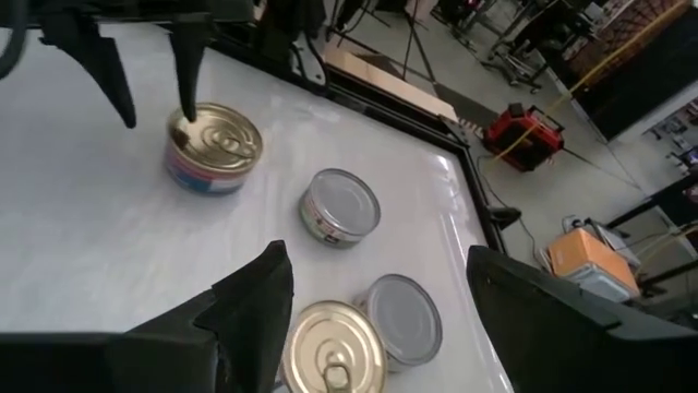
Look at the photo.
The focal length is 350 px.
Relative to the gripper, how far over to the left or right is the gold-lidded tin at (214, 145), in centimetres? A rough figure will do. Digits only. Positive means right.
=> -14
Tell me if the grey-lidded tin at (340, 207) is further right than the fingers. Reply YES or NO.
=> NO
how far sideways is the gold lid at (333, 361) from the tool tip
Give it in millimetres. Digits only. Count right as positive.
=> -25
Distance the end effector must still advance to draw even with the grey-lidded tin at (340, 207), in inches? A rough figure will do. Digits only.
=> 10
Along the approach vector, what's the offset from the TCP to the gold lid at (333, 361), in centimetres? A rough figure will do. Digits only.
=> 10
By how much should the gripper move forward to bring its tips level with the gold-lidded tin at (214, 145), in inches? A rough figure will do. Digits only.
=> 9
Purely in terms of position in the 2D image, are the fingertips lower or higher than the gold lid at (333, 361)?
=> higher
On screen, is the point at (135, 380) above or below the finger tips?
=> below
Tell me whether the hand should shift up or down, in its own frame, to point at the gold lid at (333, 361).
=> down
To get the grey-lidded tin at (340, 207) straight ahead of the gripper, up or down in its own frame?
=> down
